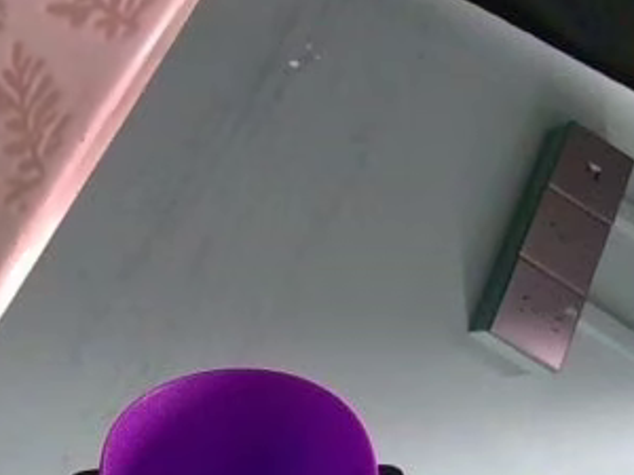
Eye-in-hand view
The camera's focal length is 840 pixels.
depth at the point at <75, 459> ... 703 millimeters.
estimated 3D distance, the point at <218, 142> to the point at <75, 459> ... 324 millimeters.
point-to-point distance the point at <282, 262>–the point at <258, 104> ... 161 millimeters.
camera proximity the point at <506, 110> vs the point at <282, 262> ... The point at <282, 262>.
